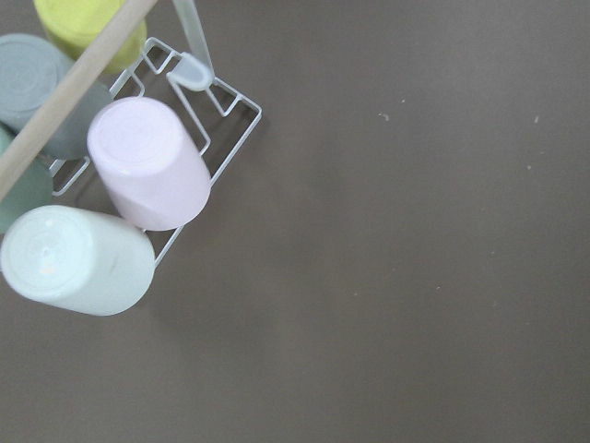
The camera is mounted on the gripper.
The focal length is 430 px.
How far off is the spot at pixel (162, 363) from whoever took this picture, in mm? 402 millimetres.
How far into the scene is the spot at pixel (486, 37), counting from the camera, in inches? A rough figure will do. 18 inches.
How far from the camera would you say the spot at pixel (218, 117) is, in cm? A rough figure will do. 43 centimetres.
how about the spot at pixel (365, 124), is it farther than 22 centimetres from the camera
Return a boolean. True
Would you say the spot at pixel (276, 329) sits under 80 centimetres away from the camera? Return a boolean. True
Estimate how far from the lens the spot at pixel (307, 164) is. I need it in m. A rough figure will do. 0.43 metres.
